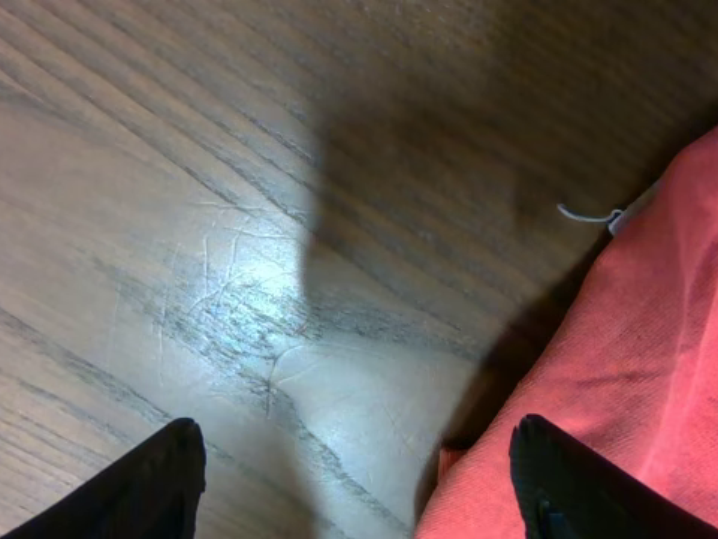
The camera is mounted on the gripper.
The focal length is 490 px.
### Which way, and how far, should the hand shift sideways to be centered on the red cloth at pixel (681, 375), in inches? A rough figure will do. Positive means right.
4

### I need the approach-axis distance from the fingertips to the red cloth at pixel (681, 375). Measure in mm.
36

